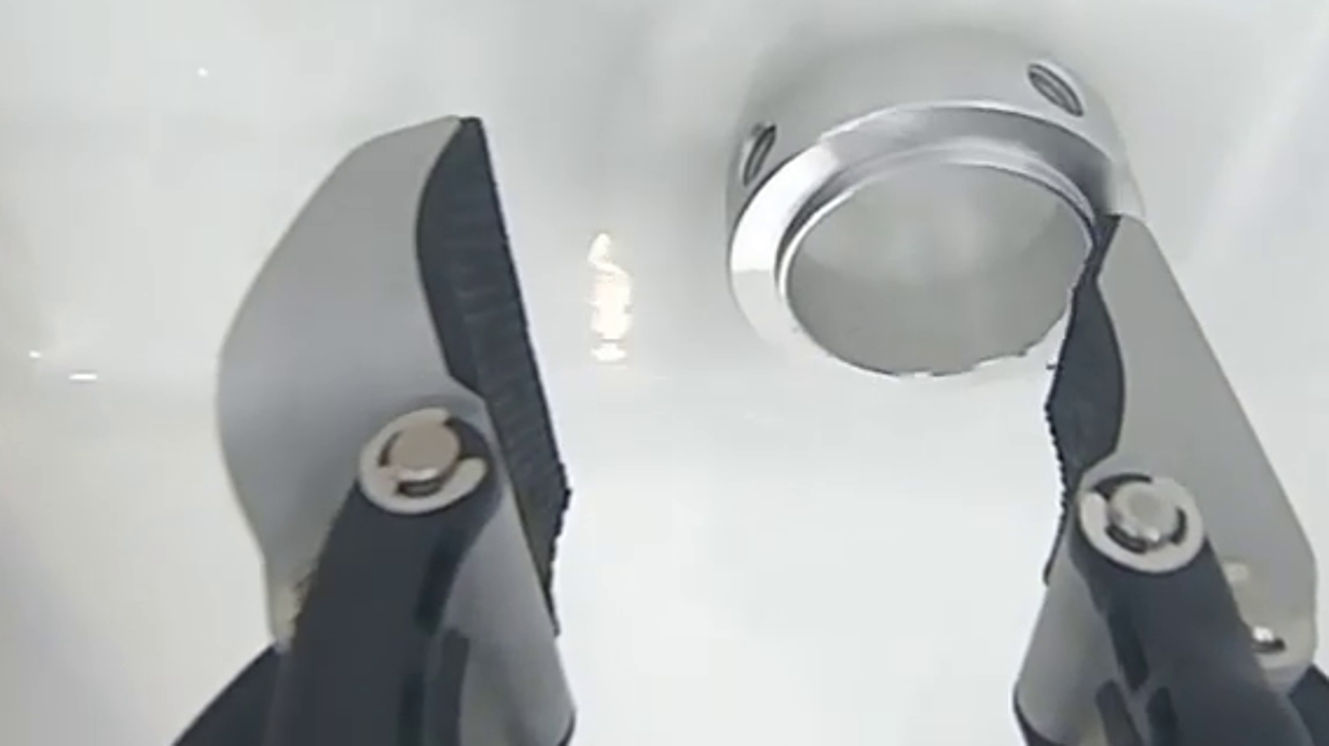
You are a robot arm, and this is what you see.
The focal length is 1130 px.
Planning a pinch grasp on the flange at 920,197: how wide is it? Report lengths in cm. ~4.6 cm.
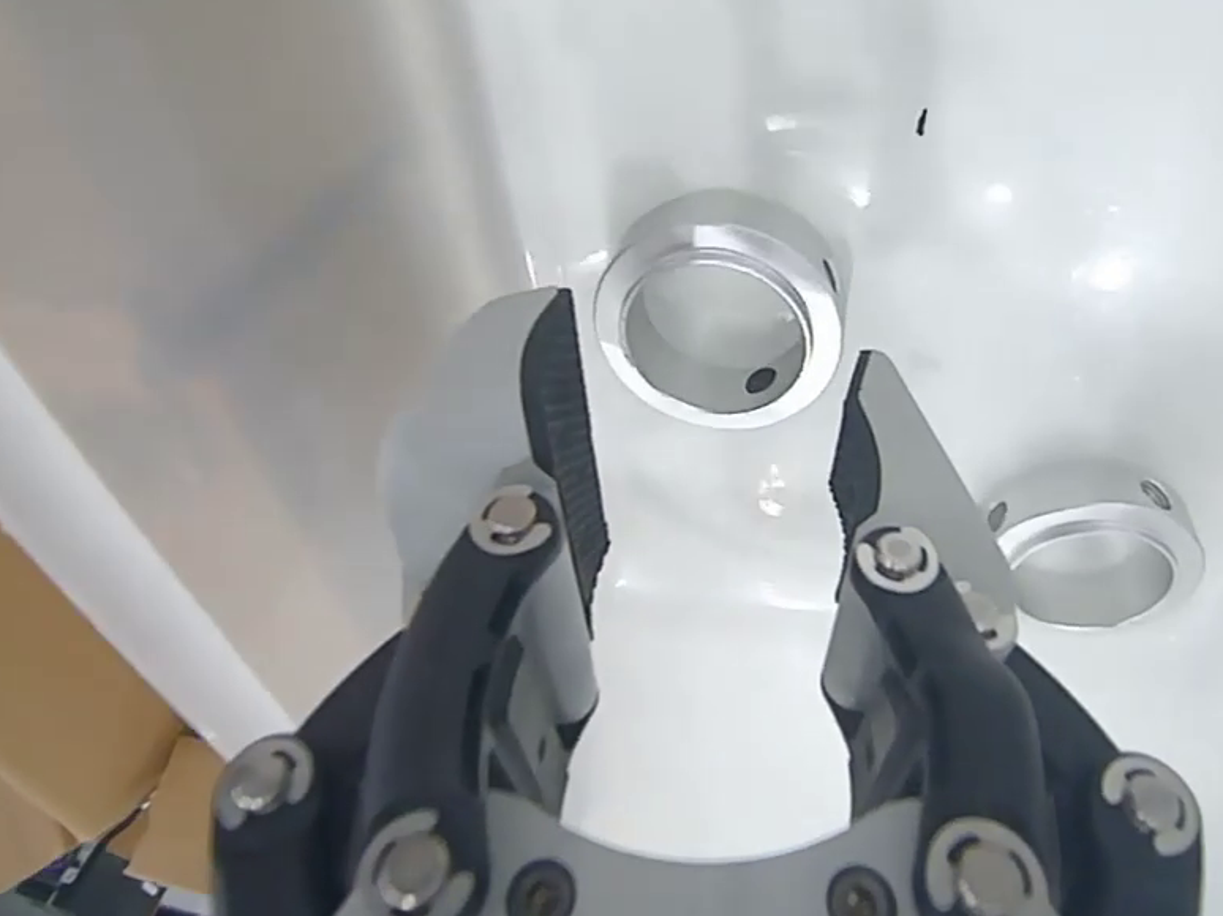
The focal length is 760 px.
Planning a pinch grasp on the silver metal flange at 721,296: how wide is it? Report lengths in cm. ~4.8 cm.
